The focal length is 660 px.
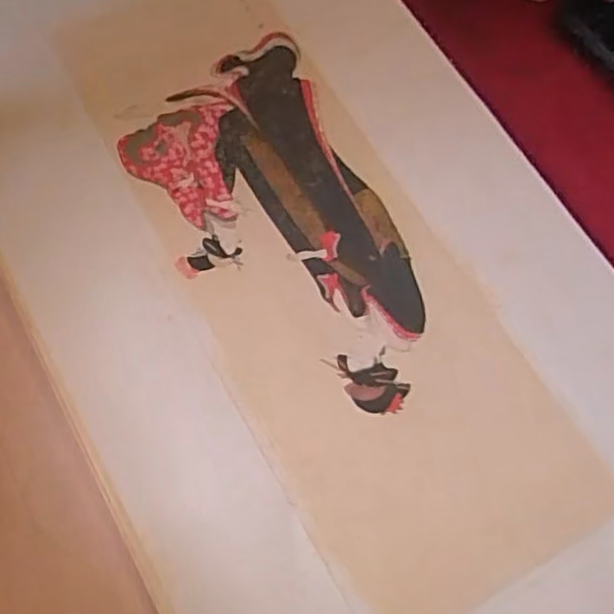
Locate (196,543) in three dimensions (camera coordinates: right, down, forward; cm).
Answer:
(-5.4, 11.1, 30.0)

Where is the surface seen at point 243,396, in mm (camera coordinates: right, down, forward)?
(-35, 46, 330)

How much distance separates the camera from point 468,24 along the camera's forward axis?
0.46 m

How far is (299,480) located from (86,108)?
9.49 inches

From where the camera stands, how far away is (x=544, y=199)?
0.43 metres

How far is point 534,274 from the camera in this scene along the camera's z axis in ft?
1.34

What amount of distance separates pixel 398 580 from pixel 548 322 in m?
0.17

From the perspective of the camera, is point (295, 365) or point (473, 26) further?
point (473, 26)

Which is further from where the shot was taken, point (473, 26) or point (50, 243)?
point (473, 26)

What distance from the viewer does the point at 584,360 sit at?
39.8 cm

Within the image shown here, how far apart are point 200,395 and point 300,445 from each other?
0.06 metres

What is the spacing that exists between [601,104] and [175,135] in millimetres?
268

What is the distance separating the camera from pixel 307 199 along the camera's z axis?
388 mm

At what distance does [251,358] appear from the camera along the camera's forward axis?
0.34 m

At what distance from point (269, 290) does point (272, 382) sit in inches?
2.05

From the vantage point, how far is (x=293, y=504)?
0.32m

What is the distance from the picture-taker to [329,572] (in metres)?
0.31

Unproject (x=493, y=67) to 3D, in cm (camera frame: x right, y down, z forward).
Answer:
(10.9, -14.8, 45.1)

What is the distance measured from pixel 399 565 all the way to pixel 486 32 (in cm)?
33.0

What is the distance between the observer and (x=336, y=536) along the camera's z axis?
31.6 cm
